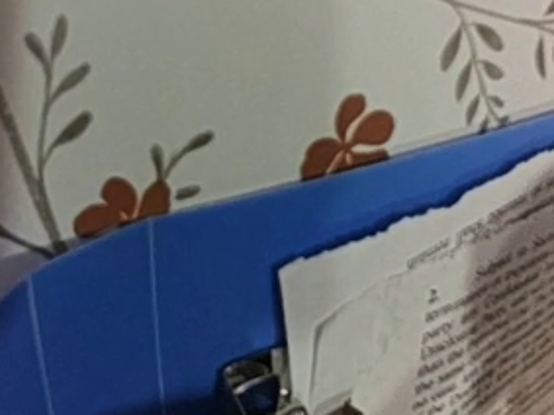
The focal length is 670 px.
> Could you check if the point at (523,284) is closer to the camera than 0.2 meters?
yes
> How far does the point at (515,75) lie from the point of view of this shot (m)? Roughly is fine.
0.12 meters
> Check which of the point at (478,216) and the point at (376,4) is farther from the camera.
the point at (478,216)
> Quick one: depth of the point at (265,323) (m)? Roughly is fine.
0.10 meters
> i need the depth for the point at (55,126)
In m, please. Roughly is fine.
0.07 meters
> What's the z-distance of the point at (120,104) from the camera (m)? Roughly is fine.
0.07 meters
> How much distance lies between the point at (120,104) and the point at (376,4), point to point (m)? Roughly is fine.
0.04 meters
